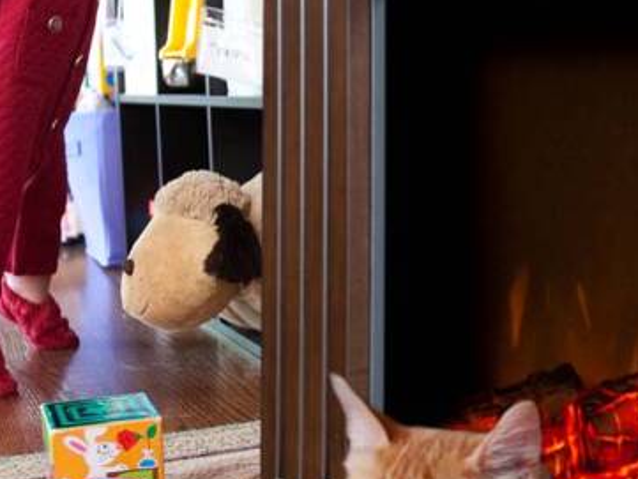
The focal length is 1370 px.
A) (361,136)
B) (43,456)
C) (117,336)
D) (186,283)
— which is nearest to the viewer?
(361,136)

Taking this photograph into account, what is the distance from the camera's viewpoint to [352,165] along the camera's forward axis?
4.14 feet

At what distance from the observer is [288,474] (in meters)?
1.30

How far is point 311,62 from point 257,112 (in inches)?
56.9

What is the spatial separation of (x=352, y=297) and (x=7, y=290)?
1.69 m

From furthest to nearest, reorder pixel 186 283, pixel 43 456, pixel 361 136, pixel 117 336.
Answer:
pixel 117 336, pixel 186 283, pixel 43 456, pixel 361 136

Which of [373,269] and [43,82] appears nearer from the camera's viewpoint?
[373,269]

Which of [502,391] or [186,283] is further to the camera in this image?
[186,283]

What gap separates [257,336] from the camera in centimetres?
265

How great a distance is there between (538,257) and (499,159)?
11cm

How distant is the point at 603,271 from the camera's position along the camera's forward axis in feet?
4.63

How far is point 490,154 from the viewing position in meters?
1.43

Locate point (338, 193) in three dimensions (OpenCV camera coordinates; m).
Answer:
(0.02, -0.04, 1.27)

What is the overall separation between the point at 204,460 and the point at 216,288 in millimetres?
501

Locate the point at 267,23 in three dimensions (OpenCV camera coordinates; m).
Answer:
(-0.05, -0.20, 1.28)

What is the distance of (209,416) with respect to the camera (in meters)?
2.17

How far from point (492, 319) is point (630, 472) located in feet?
0.72

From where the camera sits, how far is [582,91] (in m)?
1.41

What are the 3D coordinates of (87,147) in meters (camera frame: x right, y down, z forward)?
(-0.58, -0.23, 3.54)

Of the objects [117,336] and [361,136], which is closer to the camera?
[361,136]

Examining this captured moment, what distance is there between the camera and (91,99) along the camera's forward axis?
3.65 m

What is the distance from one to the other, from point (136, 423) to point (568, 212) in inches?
22.7

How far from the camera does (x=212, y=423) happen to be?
213 cm
